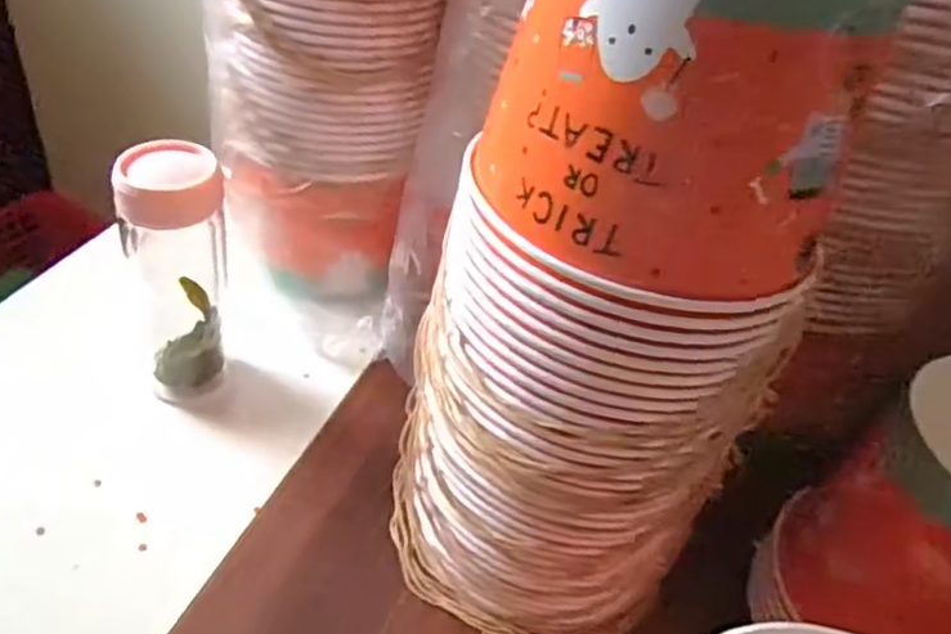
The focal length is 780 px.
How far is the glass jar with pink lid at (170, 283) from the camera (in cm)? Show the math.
Opposite edges: (163, 139), (183, 400)
Physical span: about 17.9 cm
Apparent span = sqrt((183 - 163)^2 + (400 - 139)^2) = 262 px
Depth = focal length * physical span / apparent span = 780 * 17.9 / 262 = 53.3 cm
